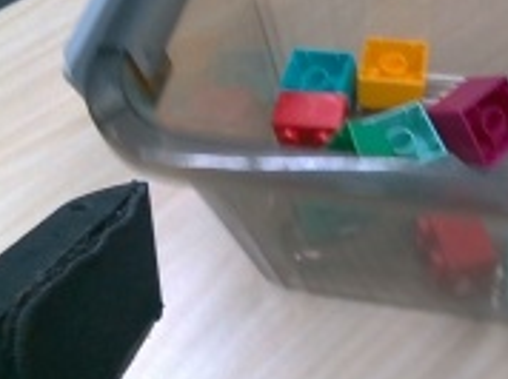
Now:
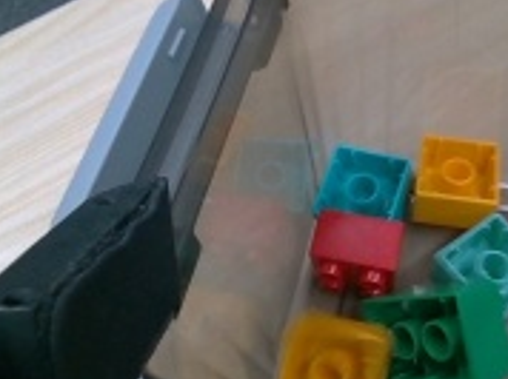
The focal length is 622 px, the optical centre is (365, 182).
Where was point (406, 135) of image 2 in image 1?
[351, 40]
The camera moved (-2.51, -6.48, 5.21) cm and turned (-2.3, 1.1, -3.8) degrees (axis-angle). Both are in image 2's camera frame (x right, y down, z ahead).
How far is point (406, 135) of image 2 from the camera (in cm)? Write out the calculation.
In image 1: (351, 40)
Lens distortion: small
Corrected for the turn = (351, 40) rotated by (2.3, -1.1, 3.8) degrees = (349, 12)
Shift in y = 12 - 135 = -123 px
Pixels from centre = 12 - 182 = -170 px
Depth = (focal length * move down - pixels from centre * move ahead) / shift = (622 * (-6.48) - (-170) * 5.21) / (-123) = (-4030.56 - (-885.7)) / (-123) = -3144.86 / (-123) = 25.6 cm
